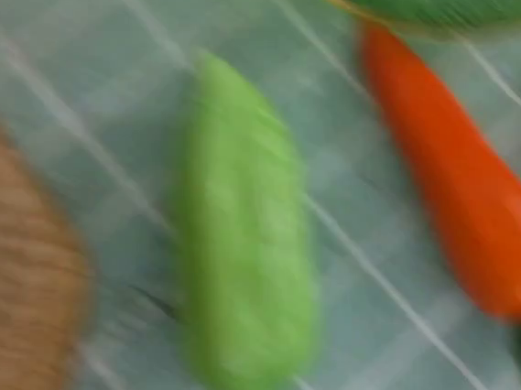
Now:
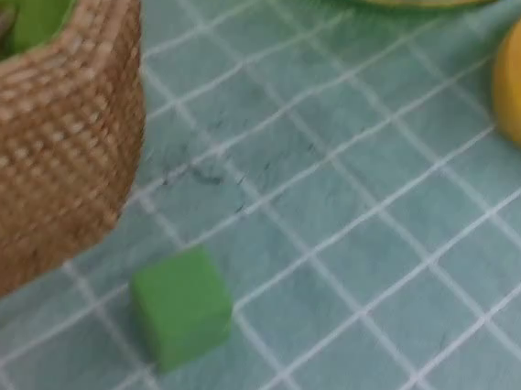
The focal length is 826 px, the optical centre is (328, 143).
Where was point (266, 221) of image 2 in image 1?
hidden
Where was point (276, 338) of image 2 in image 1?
out of view
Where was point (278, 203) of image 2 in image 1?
hidden
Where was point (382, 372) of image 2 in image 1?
out of view
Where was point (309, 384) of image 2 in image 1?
out of view
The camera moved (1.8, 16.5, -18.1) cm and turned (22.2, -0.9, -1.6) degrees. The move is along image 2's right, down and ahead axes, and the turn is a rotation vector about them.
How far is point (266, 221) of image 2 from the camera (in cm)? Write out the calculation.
In image 1: hidden, so can't triangulate
Estimated depth ≈ 43.7 cm
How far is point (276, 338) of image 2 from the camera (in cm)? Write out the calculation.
In image 1: out of view, so can't triangulate
Estimated depth ≈ 39.6 cm
